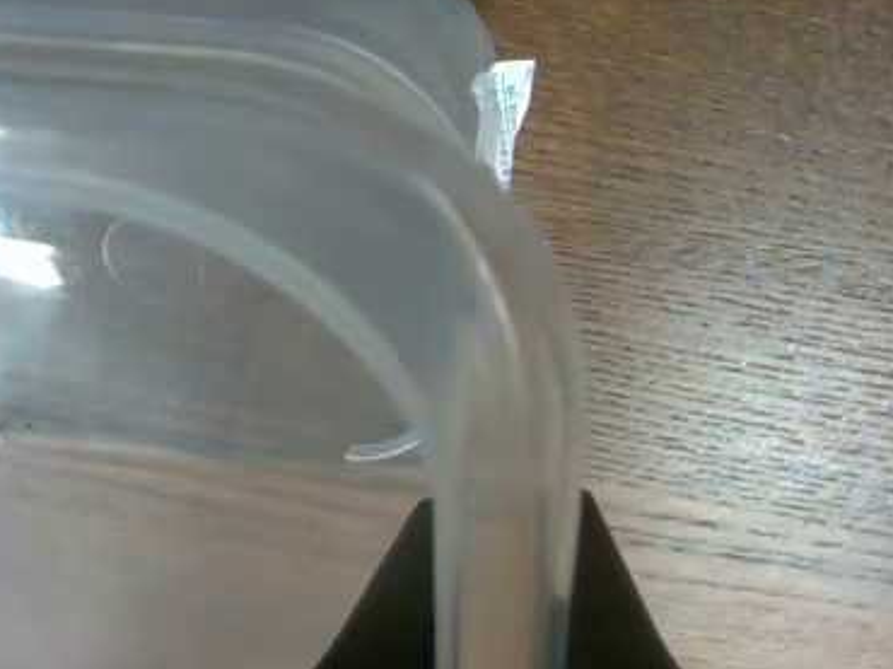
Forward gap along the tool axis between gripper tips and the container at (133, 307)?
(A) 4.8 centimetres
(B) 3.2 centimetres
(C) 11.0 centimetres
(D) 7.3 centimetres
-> D
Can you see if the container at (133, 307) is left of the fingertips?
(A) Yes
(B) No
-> A
